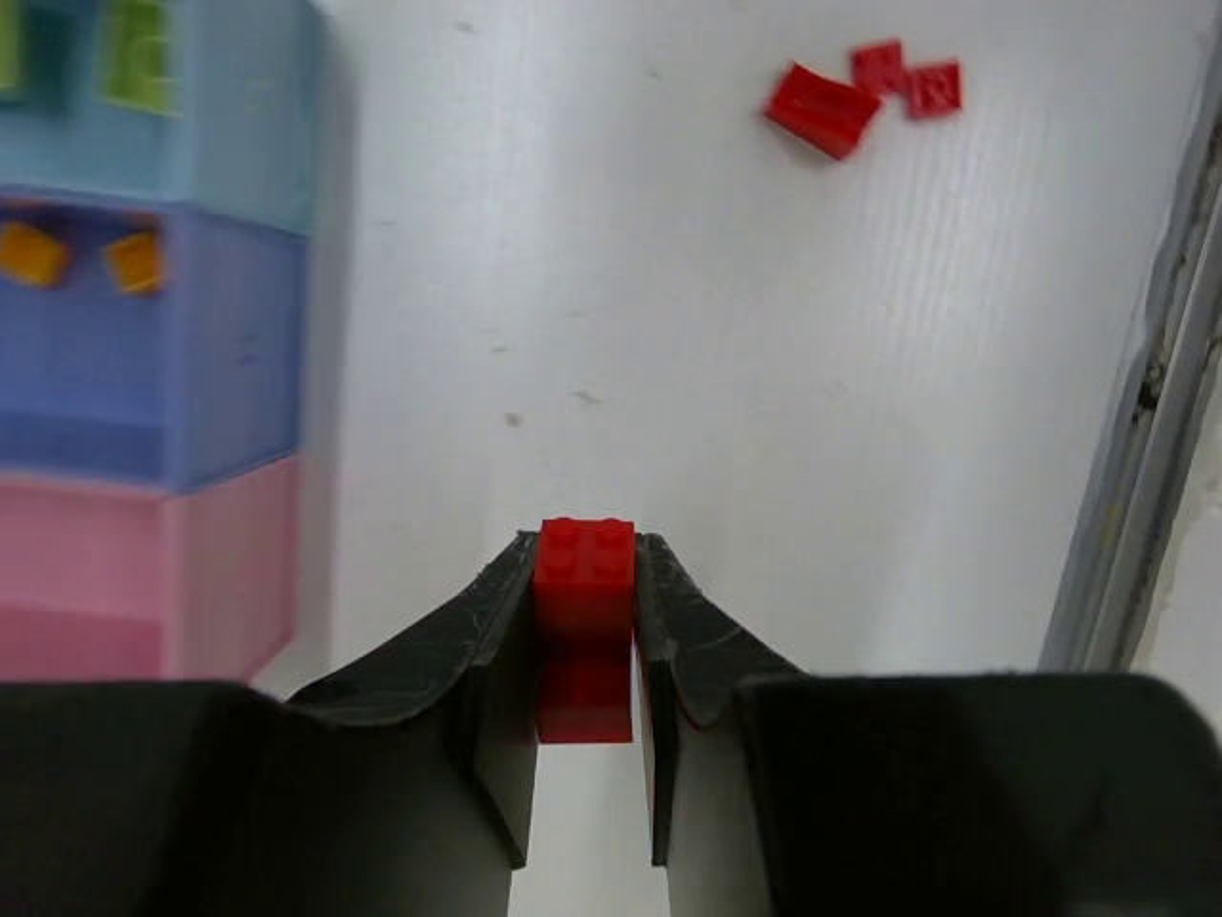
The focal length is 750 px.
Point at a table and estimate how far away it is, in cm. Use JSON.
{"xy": [764, 381], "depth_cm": 26.2}
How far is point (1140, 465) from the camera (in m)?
0.266
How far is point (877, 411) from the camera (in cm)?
26.3
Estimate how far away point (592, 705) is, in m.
0.122
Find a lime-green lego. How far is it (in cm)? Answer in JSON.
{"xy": [138, 48], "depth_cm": 22.3}
